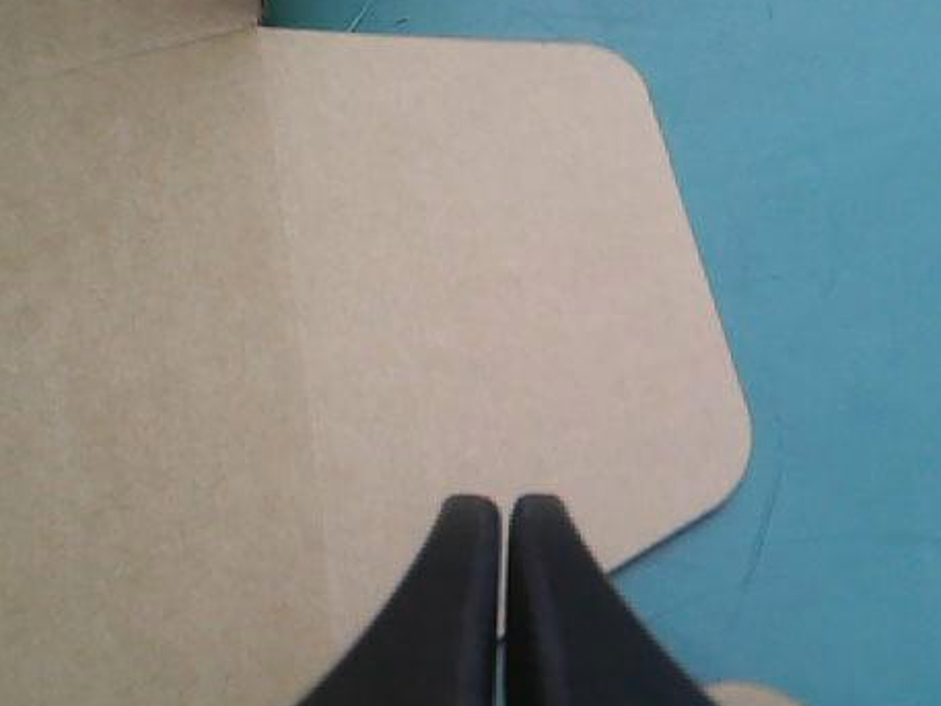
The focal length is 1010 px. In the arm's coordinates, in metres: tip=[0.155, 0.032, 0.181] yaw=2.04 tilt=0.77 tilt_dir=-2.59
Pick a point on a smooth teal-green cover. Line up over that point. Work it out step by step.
Smooth teal-green cover: at (925, 163)
Going straight down, the gripper lands at: (530, 642)
Gap right in the picture ≈ 0.098 m
Gap up in the picture ≈ 0.115 m
Picture right, in the arm's axes = (cos(yaw), sin(yaw)) = (cos(2.04), sin(2.04)) = (-0.452, 0.892)
Picture up, in the arm's axes = (-sin(yaw), cos(yaw)) = (-0.892, -0.452)
Move = gap right × picture right + gap up × picture up = 0.098 × (-0.452, 0.892) + 0.115 × (-0.892, -0.452) = (-0.147, 0.035) m
Target = tip + move = (0.155, 0.032) + (-0.147, 0.035) = (0.008, 0.067) m
Length of the move = √((-0.147)² + 0.035²) = 0.151 m
Lined up already (within 0.02 m)? 0.151 ≥ 0.02, so no
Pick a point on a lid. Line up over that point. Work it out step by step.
Lid: at (513, 266)
Going straight down, the gripper lands at: (530, 642)
Gap right in the picture ≈ -0.004 m
Gap up in the picture ≈ 0.087 m
Picture right, in the arm's axes = (cos(yaw), sin(yaw)) = (cos(2.04), sin(2.04)) = (-0.452, 0.892)
Picture up, in the arm's axes = (-sin(yaw), cos(yaw)) = (-0.892, -0.452)
Move = gap right × picture right + gap up × picture up = -0.004 × (-0.452, 0.892) + 0.087 × (-0.892, -0.452) = (-0.076, -0.043) m
Target = tip + move = (0.155, 0.032) + (-0.076, -0.043) = (0.079, -0.011) m
Length of the move = √((-0.076)² + (-0.043)²) = 0.087 m
Lined up already (within 0.02 m)? 0.087 ≥ 0.02, so no
